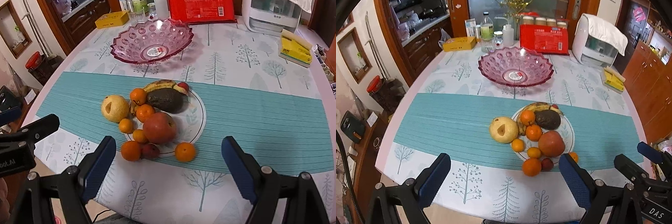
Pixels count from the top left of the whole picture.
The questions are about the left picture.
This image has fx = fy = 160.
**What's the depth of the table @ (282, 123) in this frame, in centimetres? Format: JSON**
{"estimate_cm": 30.7}

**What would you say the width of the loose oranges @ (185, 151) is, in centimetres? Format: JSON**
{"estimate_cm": 4.3}

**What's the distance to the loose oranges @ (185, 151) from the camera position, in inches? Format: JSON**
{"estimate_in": 11.0}

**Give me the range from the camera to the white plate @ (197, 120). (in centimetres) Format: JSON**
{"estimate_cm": 35.2}

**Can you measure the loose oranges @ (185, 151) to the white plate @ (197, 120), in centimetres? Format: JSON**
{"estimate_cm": 9.4}

